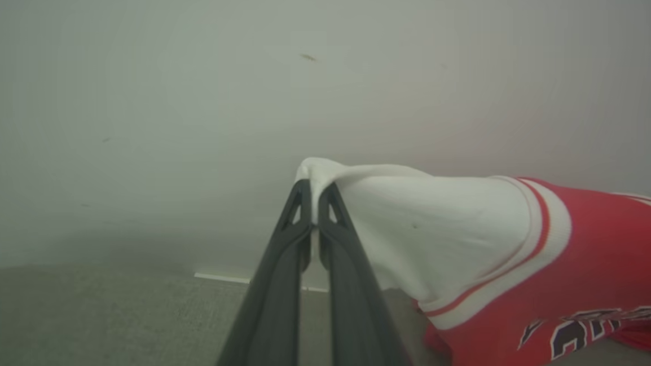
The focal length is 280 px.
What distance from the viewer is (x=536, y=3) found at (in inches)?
7.95

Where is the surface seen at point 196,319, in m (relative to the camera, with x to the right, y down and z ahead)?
(-0.100, 0.106, 0.217)

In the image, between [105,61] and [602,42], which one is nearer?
[602,42]

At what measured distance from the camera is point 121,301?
21.9 cm

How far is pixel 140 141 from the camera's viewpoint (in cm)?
30.5

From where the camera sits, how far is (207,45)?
0.24 metres

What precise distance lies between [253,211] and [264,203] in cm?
2.1

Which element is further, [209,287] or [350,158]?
[350,158]

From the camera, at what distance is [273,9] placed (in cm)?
22.1

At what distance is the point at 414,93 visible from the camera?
0.817 feet

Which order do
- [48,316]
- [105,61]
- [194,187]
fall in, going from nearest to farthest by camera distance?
[48,316] → [105,61] → [194,187]

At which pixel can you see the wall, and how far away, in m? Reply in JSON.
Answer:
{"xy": [191, 86], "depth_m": 0.264}

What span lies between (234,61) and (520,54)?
0.817 feet

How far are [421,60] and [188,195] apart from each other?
11.85 inches

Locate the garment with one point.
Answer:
(597, 239)

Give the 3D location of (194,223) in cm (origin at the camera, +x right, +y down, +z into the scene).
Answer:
(-17.3, 5.3, 36.5)

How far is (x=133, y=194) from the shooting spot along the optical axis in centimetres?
35.0

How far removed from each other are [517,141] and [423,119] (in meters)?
0.10

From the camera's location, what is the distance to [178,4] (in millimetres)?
224
